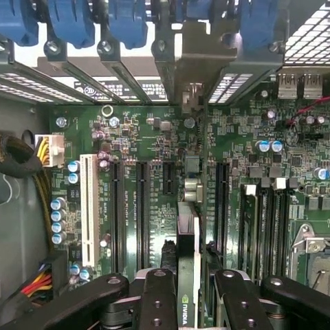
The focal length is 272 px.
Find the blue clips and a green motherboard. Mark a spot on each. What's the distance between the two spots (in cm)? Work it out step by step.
Blue clips: at (70, 24), depth ≈ 8.7 cm
Green motherboard: at (149, 148), depth ≈ 21.2 cm
Gap in the image plane ≈ 3.5 cm
Depth gap = 21.2 - 8.7 = 12.5 cm
Distance = √(gap in the image plane² + depth gap²) = √(3.5² + 12.5²) = 13.0 cm
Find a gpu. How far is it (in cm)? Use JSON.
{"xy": [187, 276], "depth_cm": 12.8}
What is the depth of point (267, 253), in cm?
21.5
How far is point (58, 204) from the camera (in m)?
0.210
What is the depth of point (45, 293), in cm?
19.7
